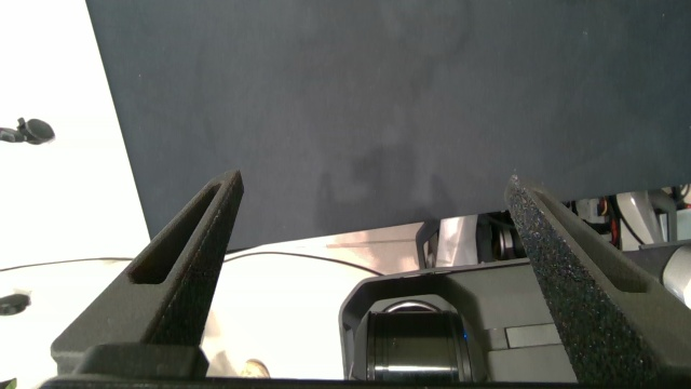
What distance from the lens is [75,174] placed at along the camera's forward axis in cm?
120.8

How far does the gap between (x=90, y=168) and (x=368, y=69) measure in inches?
49.24

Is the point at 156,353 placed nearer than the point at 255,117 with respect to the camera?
Yes

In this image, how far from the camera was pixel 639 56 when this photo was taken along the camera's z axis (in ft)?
0.965

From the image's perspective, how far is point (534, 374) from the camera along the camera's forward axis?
34.1cm

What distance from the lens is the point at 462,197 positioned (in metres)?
0.328

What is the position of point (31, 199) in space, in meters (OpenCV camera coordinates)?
(-1.137, 0.018, 1.258)

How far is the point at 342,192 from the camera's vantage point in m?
0.339

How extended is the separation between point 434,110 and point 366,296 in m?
0.208

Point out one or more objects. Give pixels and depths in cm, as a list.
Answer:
- white table [65, 216]: 125.4 cm

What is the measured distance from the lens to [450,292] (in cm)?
36.6

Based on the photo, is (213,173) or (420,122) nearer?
(420,122)

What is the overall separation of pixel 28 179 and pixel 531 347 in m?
1.613

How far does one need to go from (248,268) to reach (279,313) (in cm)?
18.4

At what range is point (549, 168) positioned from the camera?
0.317 metres

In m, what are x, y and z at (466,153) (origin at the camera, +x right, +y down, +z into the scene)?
(0.112, -0.037, 0.322)

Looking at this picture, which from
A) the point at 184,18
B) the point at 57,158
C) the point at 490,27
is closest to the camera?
the point at 490,27

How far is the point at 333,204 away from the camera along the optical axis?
34.2 cm
